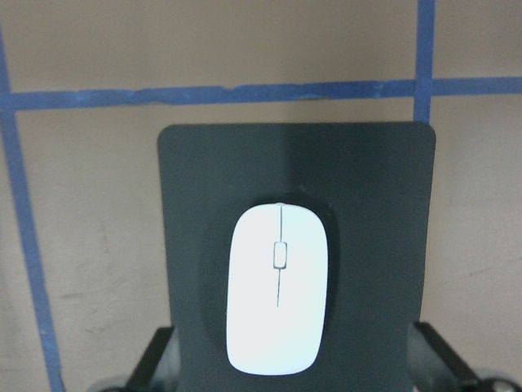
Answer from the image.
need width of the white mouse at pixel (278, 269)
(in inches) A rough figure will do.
2 inches
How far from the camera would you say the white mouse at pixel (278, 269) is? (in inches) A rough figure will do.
9 inches
